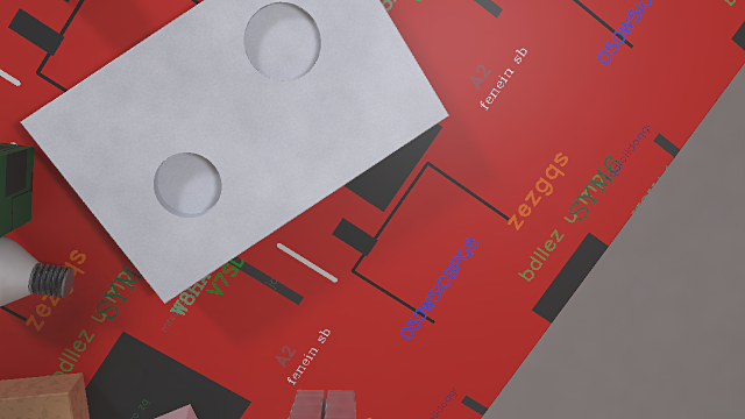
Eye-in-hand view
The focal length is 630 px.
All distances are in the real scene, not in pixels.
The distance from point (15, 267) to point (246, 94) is 14.6 centimetres.
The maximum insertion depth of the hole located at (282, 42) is 0.6 centimetres.
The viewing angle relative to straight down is 14 degrees.
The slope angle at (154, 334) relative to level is 0 degrees.
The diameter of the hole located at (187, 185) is 3.3 centimetres.
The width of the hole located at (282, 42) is 3.7 centimetres.
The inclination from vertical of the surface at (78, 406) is 0 degrees.
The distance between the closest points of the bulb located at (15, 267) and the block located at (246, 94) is 3.3 centimetres.
